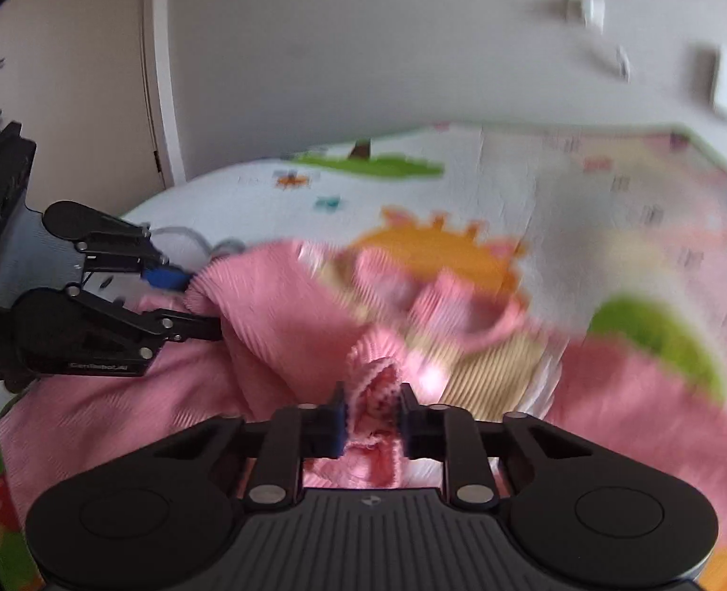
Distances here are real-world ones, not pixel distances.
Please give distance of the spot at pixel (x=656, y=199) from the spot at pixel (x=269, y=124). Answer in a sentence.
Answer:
Measured point to point, the spot at pixel (x=656, y=199) and the spot at pixel (x=269, y=124) are 1.059 m apart.
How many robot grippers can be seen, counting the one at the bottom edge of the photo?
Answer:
Two grippers can be seen.
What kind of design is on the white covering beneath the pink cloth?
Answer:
Colorful cartoon-like printed shapes
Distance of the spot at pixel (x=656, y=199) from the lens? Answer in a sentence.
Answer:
The spot at pixel (x=656, y=199) has a depth from the camera of 0.363 m.
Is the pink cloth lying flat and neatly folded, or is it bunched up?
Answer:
The pink cloth is bunched up.
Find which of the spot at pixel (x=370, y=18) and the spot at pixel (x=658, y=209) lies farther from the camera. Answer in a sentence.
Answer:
Of the pair the spot at pixel (x=370, y=18) and the spot at pixel (x=658, y=209), the one farther out is the spot at pixel (x=370, y=18).
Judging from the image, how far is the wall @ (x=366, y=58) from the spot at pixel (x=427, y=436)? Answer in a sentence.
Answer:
Between the wall @ (x=366, y=58) and the spot at pixel (x=427, y=436), the distance is 0.943 m.
